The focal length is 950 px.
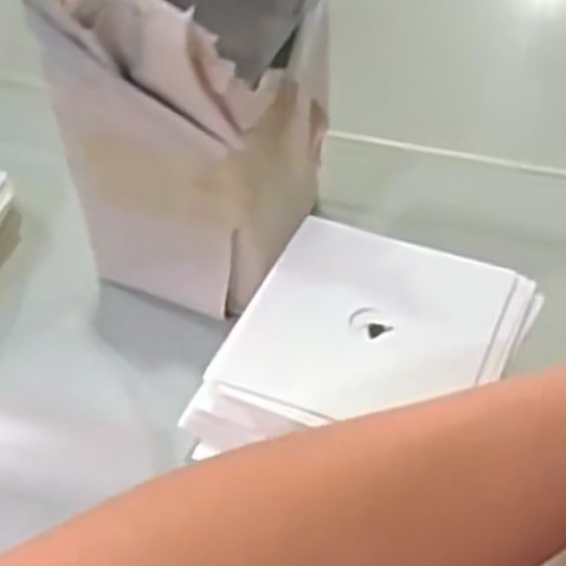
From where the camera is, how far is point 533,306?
39.6 cm

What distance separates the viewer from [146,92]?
0.375 metres

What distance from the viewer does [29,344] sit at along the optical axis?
47.7 cm

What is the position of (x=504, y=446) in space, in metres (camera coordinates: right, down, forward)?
(0.063, 0.046, 0.271)

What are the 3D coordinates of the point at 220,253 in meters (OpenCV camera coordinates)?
(-0.029, -0.014, 0.437)

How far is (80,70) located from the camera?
0.373 meters

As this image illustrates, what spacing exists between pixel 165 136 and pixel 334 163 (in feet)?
0.585

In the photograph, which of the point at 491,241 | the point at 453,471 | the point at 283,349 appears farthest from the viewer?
the point at 491,241

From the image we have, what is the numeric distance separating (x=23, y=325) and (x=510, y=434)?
0.967 ft

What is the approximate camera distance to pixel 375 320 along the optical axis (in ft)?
1.281

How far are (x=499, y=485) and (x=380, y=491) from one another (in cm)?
3.8

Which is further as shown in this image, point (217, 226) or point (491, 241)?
point (491, 241)

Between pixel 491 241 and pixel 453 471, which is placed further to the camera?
pixel 491 241

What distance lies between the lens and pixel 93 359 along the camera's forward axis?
18.33 inches

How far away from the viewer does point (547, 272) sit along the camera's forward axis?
483 mm

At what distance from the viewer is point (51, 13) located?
0.356 meters

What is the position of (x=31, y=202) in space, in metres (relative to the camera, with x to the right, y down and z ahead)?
(-0.148, -0.047, 0.554)

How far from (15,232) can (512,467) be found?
0.350 meters

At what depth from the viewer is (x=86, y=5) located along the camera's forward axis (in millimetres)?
354

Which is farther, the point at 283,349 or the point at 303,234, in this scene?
the point at 303,234

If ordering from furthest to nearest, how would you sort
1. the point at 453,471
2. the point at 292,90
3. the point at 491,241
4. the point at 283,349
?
1. the point at 491,241
2. the point at 292,90
3. the point at 283,349
4. the point at 453,471

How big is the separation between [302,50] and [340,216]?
128 millimetres
